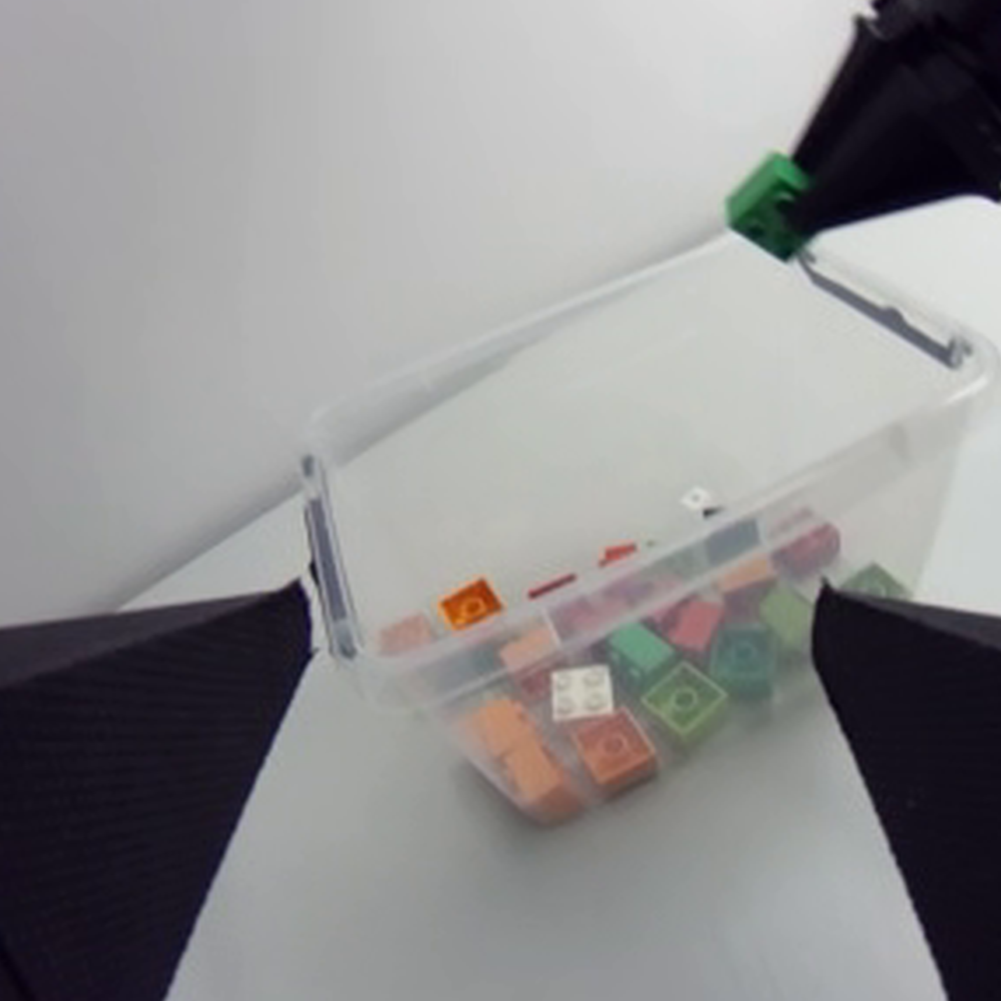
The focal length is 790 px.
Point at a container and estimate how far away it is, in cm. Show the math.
Position in the image: (596, 495)
Edges: (575, 302), (753, 717)
Size in pixels = √((753 - 575)² + (717 - 302)²) = 452 px
True size ≈ 22.8 cm
Distance from the camera = focal length · true size / size in pixels = 790 · 22.8 / 452 = 39.8 cm
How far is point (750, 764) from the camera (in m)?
0.357
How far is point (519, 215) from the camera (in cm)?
70.6
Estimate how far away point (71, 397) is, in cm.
51.4
